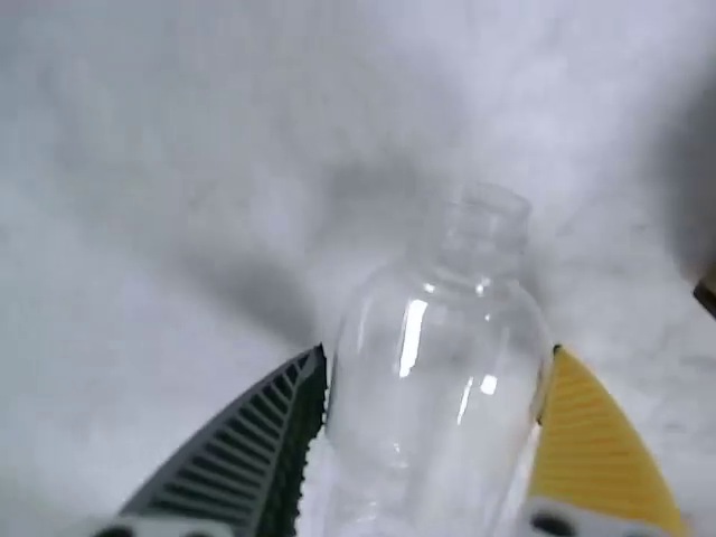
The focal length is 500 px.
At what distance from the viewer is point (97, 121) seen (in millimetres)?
109

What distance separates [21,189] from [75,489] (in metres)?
0.10

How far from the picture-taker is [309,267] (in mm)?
124

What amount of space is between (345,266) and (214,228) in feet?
0.11

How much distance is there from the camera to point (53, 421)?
0.15 metres

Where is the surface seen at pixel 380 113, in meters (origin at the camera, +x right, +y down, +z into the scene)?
(0.005, -0.033, 0.107)

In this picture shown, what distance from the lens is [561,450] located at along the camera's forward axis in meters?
0.09

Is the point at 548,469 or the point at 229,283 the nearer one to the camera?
the point at 548,469

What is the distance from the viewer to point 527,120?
0.11 metres

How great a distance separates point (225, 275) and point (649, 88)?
10.2 centimetres

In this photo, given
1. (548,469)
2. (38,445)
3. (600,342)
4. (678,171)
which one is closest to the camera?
(548,469)

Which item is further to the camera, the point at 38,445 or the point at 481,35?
the point at 38,445

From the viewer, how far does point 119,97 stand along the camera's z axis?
0.351ft

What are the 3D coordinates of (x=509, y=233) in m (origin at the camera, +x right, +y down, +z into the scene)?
(0.035, -0.008, 0.116)

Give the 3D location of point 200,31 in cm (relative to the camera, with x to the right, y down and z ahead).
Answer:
(-3.2, -4.7, 10.1)

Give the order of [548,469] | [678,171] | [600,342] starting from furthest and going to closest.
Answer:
[600,342], [678,171], [548,469]

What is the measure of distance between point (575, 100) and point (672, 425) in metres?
0.10

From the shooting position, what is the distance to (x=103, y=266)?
0.12m

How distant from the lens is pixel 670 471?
15.0 centimetres

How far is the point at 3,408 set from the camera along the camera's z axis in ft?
0.48

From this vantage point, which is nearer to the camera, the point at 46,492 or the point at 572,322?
the point at 572,322

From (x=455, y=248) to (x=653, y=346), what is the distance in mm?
62

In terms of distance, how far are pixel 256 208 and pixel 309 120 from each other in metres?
0.02
